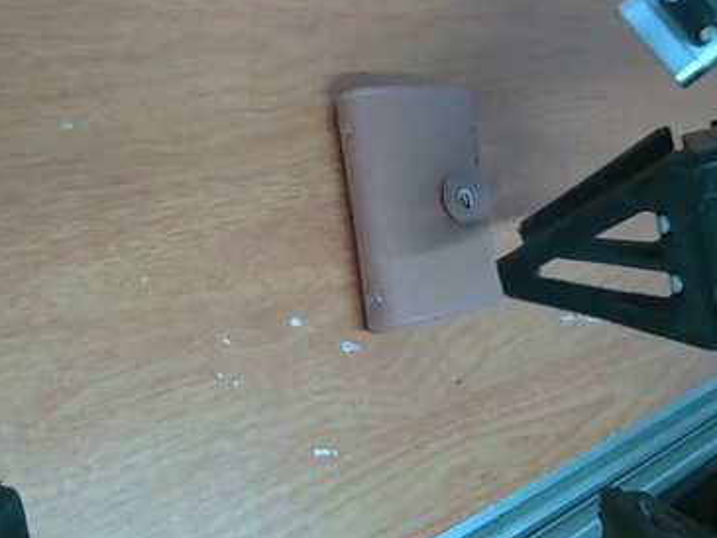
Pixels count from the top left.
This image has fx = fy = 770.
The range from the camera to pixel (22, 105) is 250 millimeters.
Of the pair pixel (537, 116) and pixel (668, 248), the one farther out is pixel (537, 116).
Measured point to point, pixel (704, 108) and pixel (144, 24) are 433 millimeters apart.
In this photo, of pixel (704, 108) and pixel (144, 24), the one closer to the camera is pixel (144, 24).
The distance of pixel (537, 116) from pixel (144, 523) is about 298 millimeters.
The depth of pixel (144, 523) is 265 millimeters.
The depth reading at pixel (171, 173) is 285 millimeters.
